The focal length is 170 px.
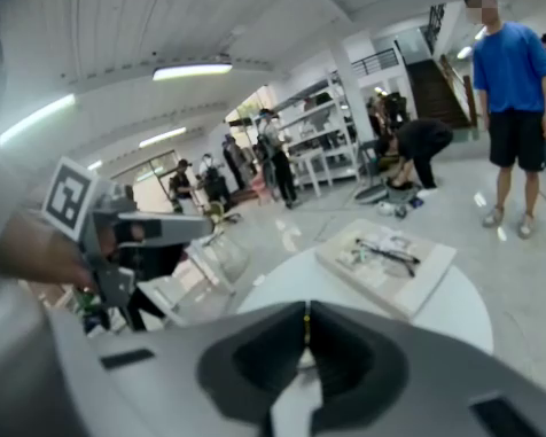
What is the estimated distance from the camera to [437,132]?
1022mm

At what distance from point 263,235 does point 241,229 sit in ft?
2.578

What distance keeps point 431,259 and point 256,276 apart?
5.338 ft

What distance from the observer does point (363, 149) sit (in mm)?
2012

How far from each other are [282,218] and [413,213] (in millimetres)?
1832

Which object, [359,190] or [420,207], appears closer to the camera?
[420,207]

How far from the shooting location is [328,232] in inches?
69.44

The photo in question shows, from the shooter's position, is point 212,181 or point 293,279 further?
point 212,181

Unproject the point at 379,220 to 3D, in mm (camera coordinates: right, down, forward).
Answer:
(1046, 24, 1493)

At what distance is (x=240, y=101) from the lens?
13.470 ft

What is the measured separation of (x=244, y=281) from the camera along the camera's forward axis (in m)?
1.727

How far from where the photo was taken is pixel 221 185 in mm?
3294

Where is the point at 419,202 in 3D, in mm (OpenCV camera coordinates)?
(1442, -164, 1323)

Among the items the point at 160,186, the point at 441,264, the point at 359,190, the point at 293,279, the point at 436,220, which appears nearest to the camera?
the point at 441,264

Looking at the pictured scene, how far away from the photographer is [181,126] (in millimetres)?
4237

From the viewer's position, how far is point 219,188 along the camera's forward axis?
3.290 meters

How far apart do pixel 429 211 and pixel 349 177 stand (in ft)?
6.520

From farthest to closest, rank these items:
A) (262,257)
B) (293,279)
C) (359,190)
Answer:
(359,190) → (262,257) → (293,279)

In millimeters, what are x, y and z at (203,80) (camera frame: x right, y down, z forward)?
(-1481, -2661, 2850)

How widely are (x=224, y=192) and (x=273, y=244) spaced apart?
183.6 cm

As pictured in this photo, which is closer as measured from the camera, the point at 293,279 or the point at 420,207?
the point at 293,279

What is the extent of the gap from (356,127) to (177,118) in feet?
13.353

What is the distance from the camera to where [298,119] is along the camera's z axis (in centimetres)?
292.2
